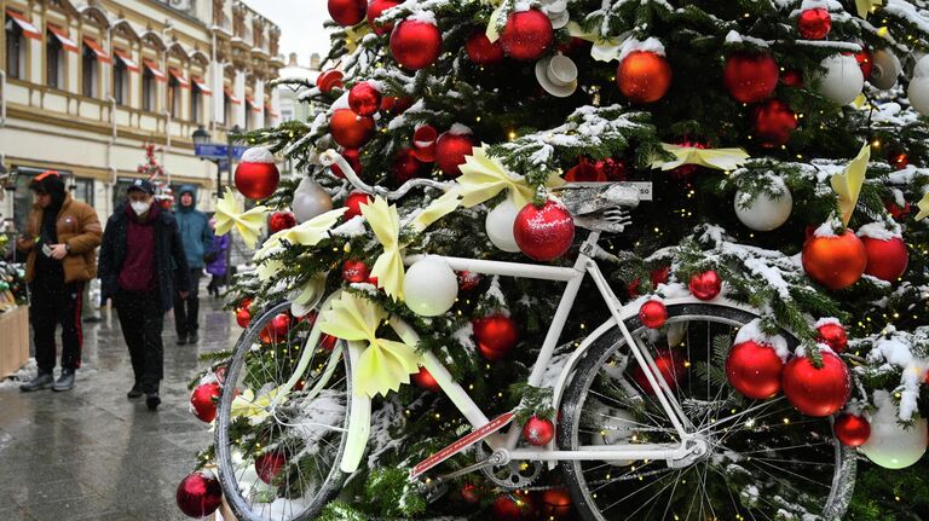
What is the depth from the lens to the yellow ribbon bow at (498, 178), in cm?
211.1
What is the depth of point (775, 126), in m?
2.324
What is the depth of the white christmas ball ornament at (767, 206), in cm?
209.0
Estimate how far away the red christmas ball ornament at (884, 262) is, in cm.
209.6
